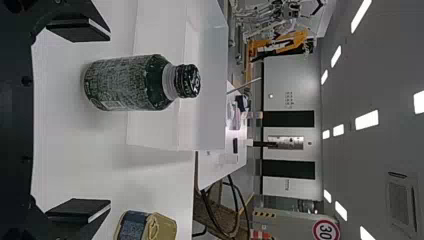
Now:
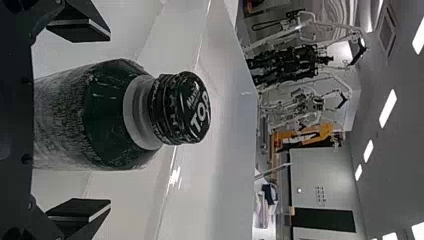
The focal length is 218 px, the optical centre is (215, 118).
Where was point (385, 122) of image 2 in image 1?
[356, 28]
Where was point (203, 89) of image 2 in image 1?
[196, 71]
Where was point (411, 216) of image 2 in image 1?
[357, 111]
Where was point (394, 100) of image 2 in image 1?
[368, 4]
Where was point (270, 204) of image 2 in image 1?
[242, 111]
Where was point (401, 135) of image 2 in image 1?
[366, 41]
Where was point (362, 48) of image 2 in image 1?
out of view
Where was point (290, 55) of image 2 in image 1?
out of view
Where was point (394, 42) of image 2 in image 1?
out of view
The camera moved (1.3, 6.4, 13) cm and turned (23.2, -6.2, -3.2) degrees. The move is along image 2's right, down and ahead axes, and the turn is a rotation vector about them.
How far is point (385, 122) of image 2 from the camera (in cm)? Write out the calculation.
In image 1: (356, 28)
Lens distortion: small
With the camera's turn undone = (356, 28) rotated by (-23.2, 6.2, 3.2) degrees = (382, 126)
Parallax in y = 126 − 122 = 4 px, too small to triangulate
Depth by eye ≈ 476.7 cm
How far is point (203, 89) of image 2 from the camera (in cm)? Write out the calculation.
In image 1: (196, 71)
Lens distortion: small
With the camera's turn undone = (196, 71) rotated by (-23.2, 6.2, 3.2) degrees = (220, 160)
Parallax in y = 160 − 89 = 71 px
Pixels from centre = 160 − 118 = 42 px
Depth = (focal length × move down − pixels from centre × move ahead) / parallax = (218 × 6.4 − 42 × 13) / 71 = (1395.2 − 546) / 71 = 849.2 / 71 = 12.0 cm
